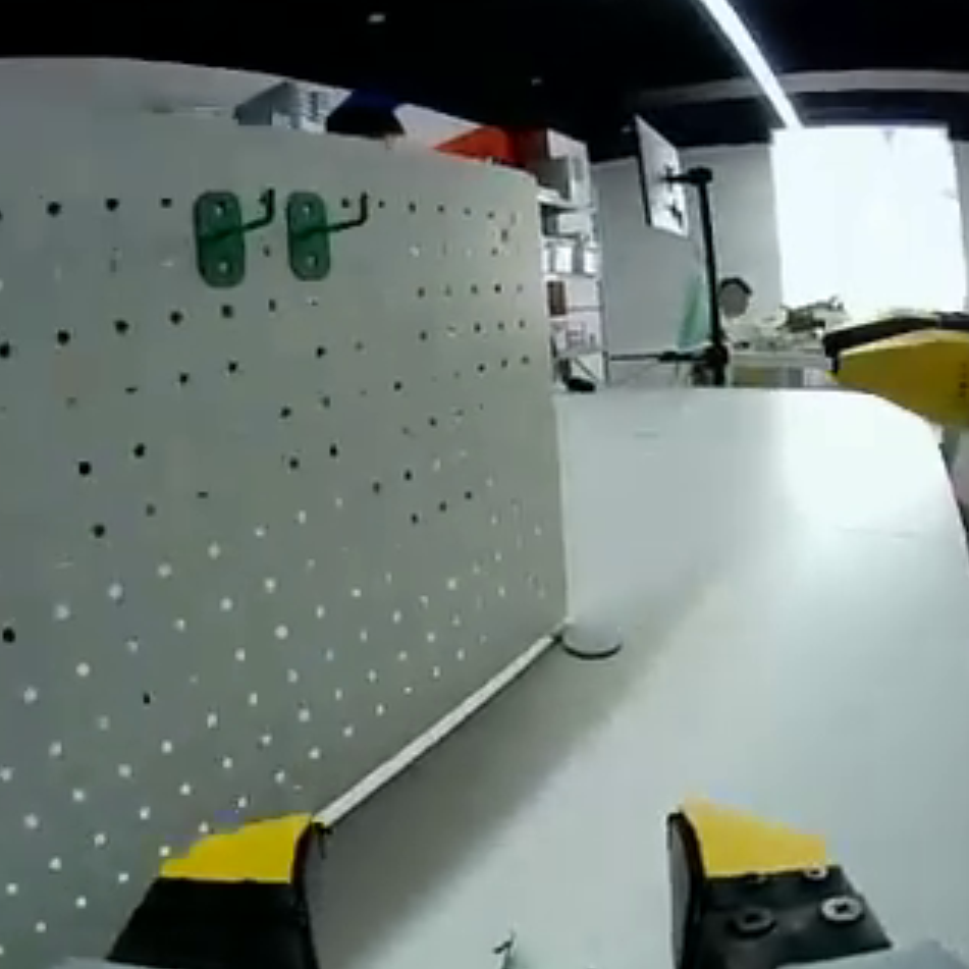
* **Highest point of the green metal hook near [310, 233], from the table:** 331 millimetres
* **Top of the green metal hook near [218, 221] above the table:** 331 millimetres
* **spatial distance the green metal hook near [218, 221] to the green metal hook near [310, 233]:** 51 millimetres
